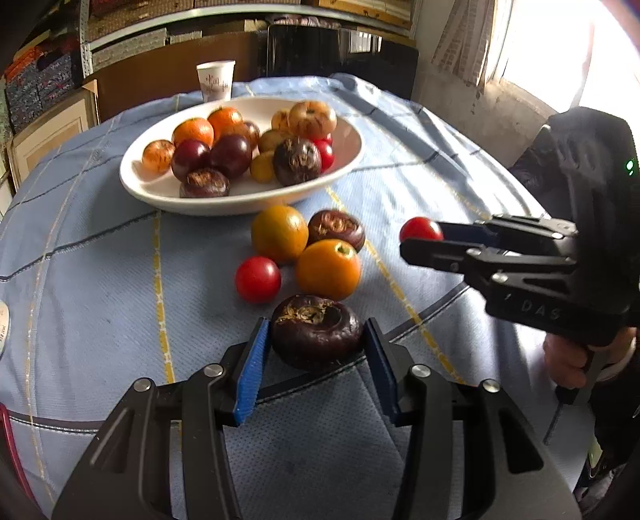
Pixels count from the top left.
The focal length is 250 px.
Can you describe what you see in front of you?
A table with a blue, denim-look cover holds a white oval plate of red, orange and dark tomatoes, with several more lying loose in front of it. Your black gripper is closing around a dark tomato, while a second black gripper, held by a person on the right, has a small red one at its tip. A white cup stands behind the plate, and there are shelves and a bright window in the background.

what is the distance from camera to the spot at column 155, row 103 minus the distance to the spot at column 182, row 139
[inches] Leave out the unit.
6.6

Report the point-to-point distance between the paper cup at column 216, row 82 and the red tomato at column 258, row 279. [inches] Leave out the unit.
16.1

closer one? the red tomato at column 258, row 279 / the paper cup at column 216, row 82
red tomato

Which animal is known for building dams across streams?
Beavers are known for building dams across streams.

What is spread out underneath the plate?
A blue denim-look tablecloth

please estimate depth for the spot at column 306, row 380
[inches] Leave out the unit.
4.9

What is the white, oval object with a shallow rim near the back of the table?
A plate

